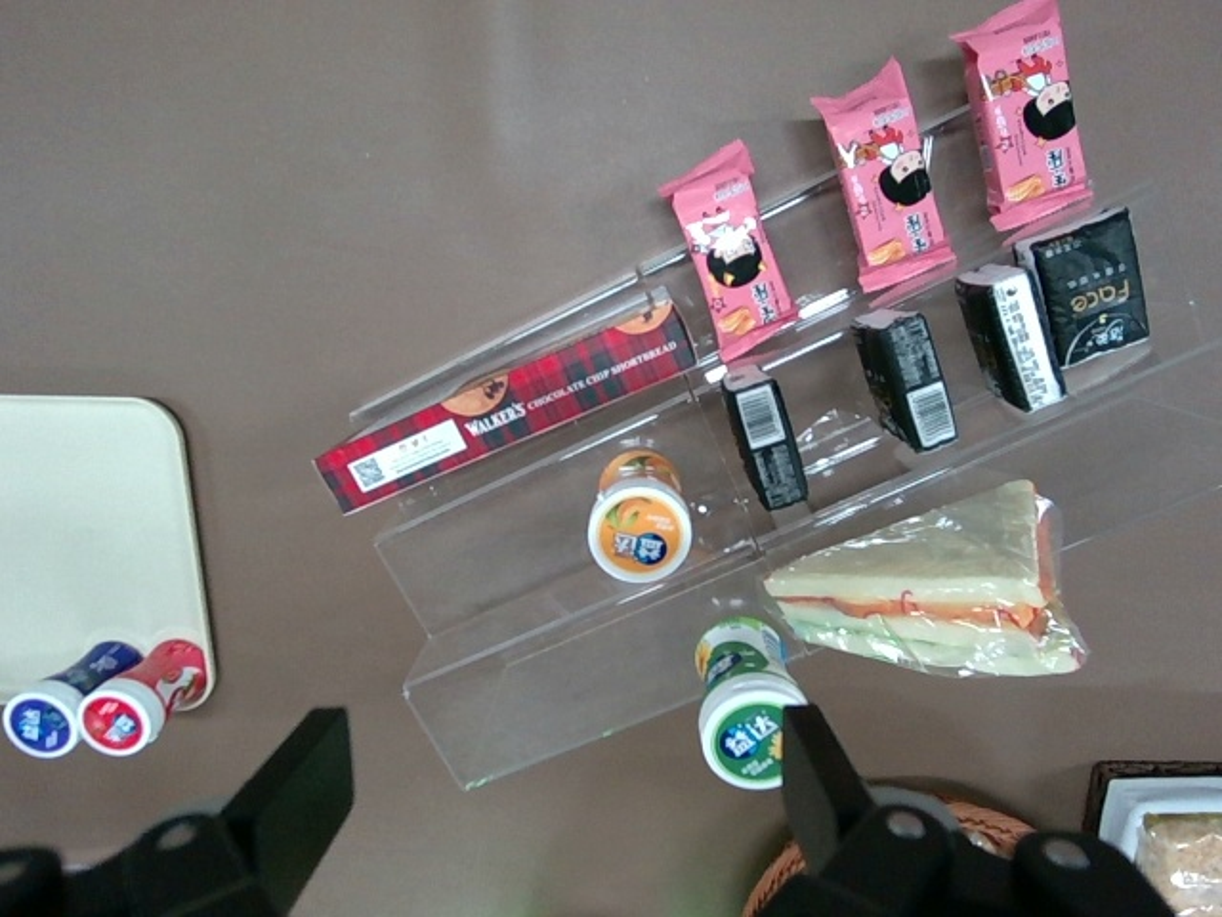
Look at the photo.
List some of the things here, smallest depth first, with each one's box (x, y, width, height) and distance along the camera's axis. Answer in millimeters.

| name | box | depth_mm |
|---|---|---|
| wrapped sandwich | [764, 480, 321, 196] | 320 |
| small black box | [955, 266, 110, 145] | 381 |
| small black box | [852, 309, 105, 142] | 384 |
| black snack pouch | [1014, 208, 135, 159] | 393 |
| small black box | [722, 365, 86, 145] | 397 |
| pink snack packet | [951, 0, 141, 231] | 422 |
| red plaid cookie box | [313, 302, 382, 212] | 426 |
| pink snack packet | [811, 57, 144, 235] | 429 |
| pink snack packet | [659, 139, 137, 224] | 457 |
| white plastic tray | [1100, 778, 122, 82] | 564 |
| white plastic tray | [0, 395, 216, 312] | 584 |

